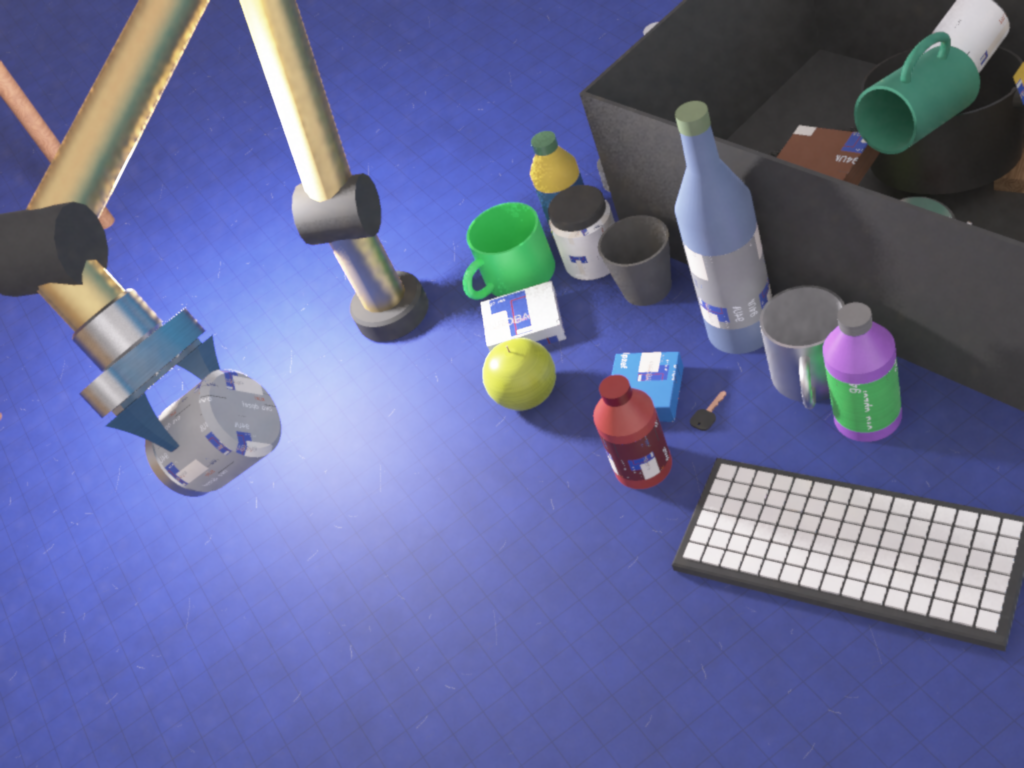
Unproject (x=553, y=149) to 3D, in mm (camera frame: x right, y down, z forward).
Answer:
(49, -275, 1426)

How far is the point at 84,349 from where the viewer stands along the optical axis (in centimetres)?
104.5

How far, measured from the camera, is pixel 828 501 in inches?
45.39

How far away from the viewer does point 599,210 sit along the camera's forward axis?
54.96 inches

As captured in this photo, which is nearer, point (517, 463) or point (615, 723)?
point (615, 723)

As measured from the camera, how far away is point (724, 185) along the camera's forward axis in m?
1.171

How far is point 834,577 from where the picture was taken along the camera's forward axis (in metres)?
1.097

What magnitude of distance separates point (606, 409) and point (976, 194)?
52.3cm

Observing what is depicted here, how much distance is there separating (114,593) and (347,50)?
1004mm

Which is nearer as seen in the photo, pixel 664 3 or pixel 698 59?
pixel 698 59

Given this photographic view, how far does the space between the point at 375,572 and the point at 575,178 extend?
0.525m

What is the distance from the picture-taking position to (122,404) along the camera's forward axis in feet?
3.345

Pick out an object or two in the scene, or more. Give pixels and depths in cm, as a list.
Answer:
- mug (799, 326): 128.3 cm
- bottle (720, 239): 119.6 cm

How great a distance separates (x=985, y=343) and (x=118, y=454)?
1.012 m

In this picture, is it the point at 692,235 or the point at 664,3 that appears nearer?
the point at 692,235

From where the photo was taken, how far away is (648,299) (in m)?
1.398

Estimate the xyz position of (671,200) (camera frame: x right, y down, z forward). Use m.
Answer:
(0.178, -0.204, 1.356)

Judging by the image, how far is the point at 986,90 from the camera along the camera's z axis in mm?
1392
